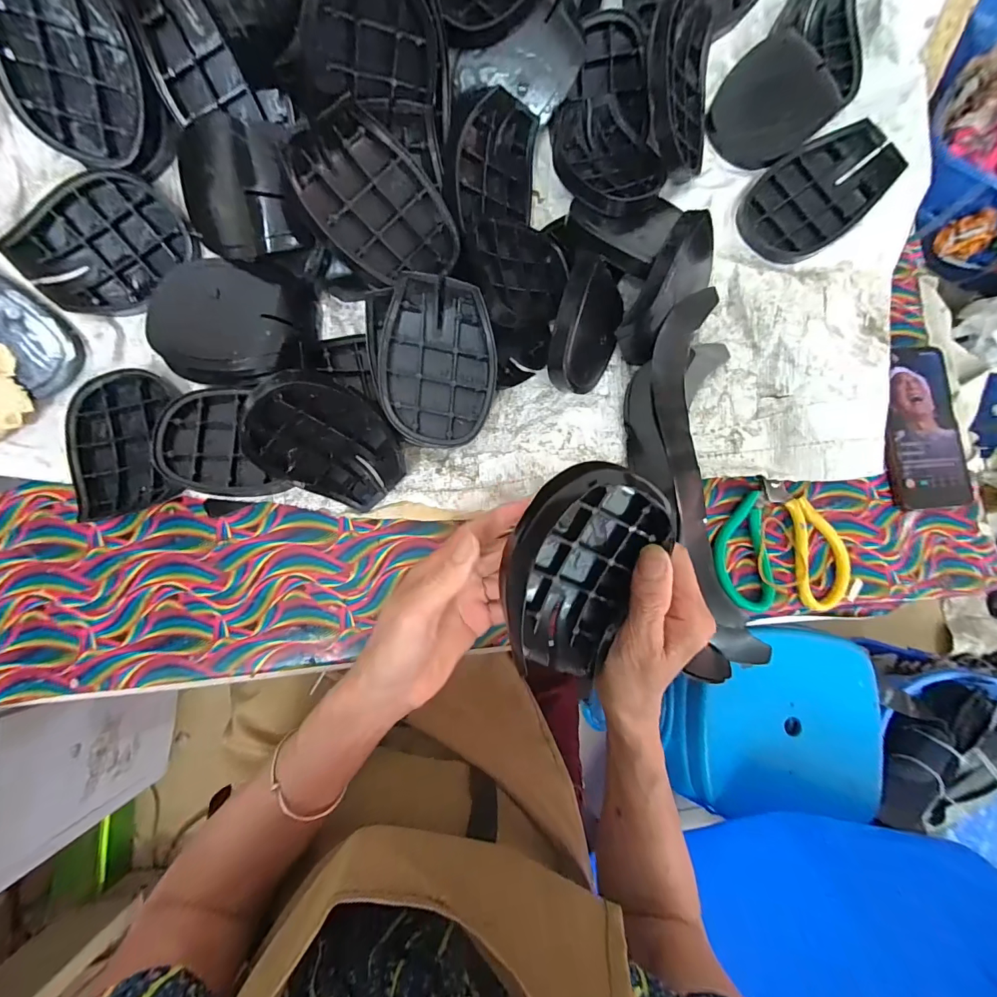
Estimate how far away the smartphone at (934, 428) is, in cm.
41.4
